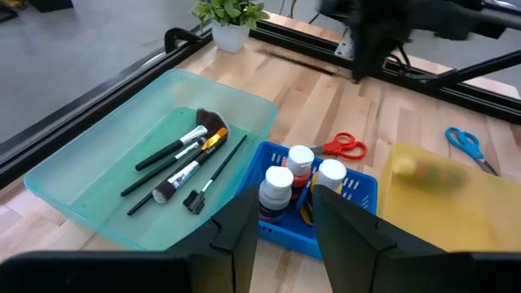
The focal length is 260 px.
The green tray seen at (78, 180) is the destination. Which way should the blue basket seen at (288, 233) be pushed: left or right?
left
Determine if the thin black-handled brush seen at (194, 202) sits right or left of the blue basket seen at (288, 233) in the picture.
left
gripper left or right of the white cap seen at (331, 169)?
left
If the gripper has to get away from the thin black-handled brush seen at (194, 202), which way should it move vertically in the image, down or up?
up
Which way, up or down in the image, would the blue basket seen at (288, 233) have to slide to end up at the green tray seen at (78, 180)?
up
